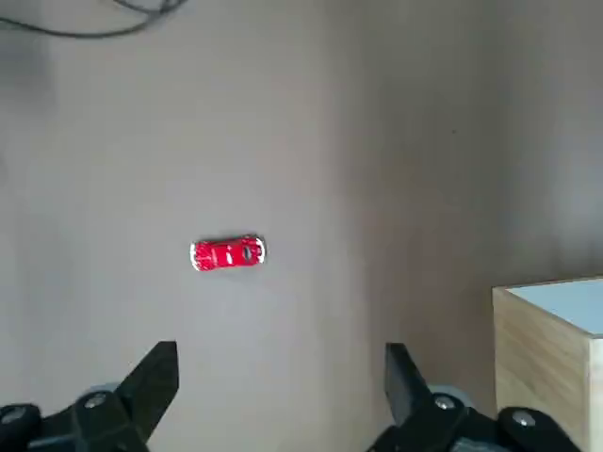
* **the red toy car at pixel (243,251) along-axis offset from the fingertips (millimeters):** 416
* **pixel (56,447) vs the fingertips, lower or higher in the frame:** lower
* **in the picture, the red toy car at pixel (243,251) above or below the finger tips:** above
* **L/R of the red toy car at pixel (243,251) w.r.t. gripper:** left
